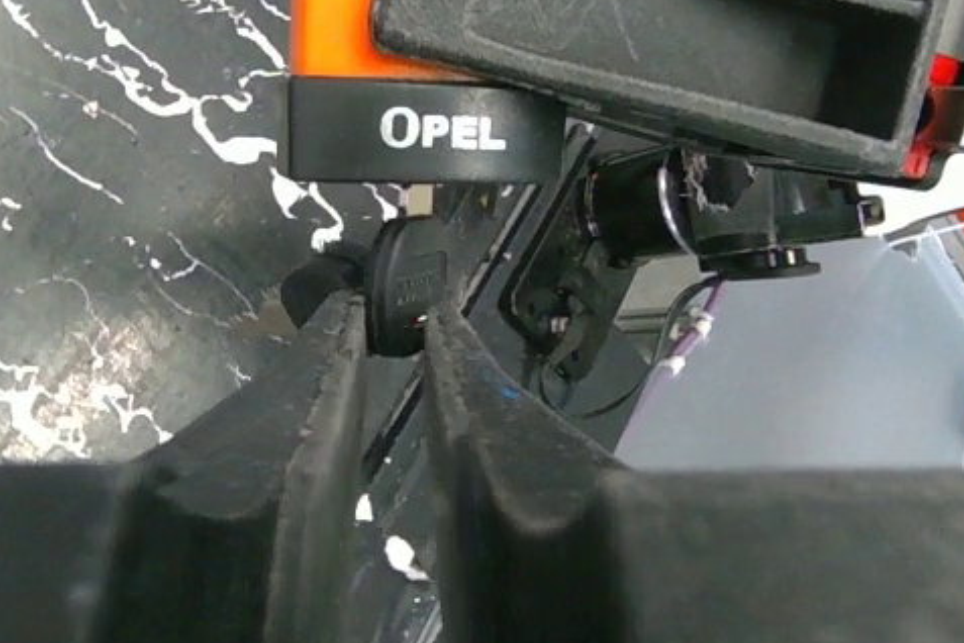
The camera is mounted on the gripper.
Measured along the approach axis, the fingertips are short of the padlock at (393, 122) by 0.012 m.
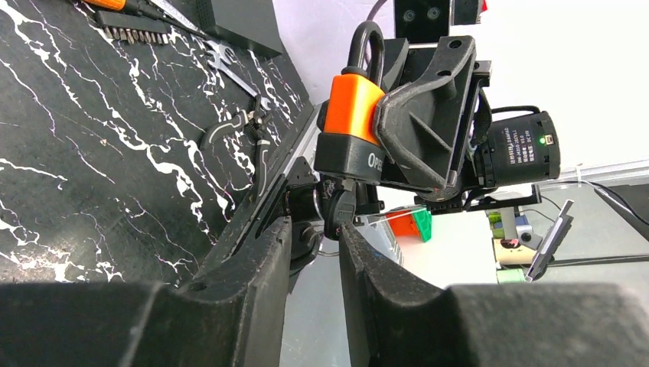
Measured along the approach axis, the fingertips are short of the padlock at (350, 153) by 0.013 m.
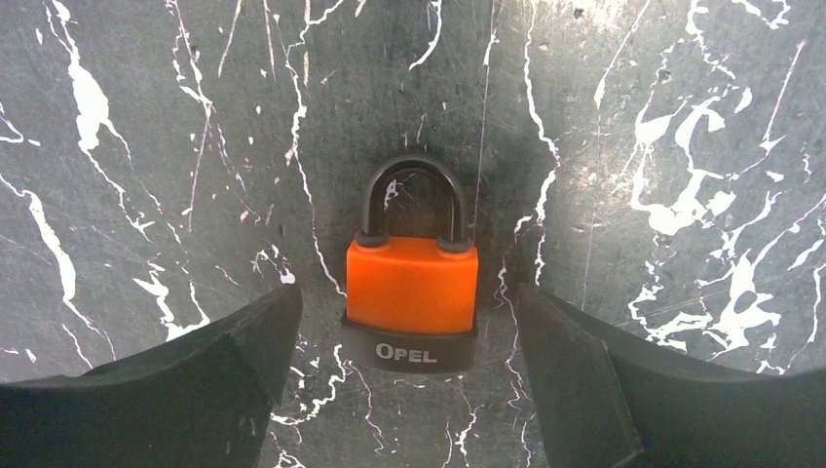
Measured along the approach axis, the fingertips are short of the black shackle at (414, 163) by 0.018 m.
